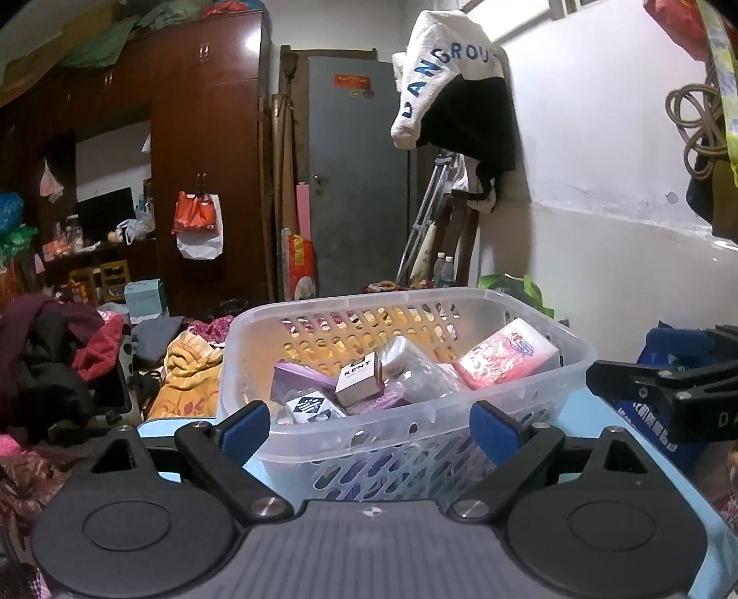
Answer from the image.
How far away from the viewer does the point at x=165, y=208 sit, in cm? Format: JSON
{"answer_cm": 190.1}
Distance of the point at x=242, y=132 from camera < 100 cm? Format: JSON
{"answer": false}
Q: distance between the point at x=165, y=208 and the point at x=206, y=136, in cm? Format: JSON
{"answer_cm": 55.1}
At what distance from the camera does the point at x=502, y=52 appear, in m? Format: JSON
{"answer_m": 0.957}
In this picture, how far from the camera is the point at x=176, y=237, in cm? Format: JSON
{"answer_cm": 196.3}
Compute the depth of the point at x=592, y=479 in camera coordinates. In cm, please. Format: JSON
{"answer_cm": 6.2}
